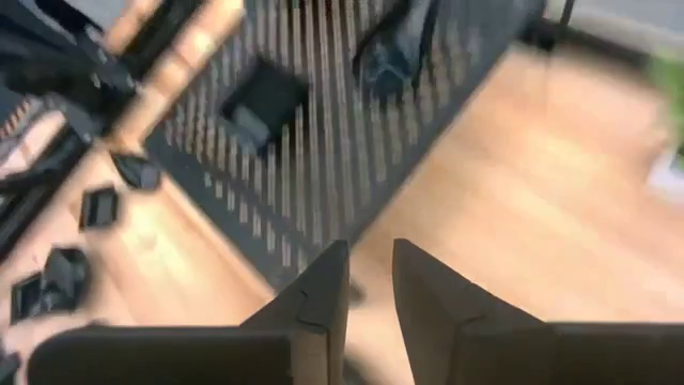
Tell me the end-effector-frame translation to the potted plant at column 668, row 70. 264 mm right; 52 mm up; 210 mm forward
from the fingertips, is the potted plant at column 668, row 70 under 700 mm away Yes
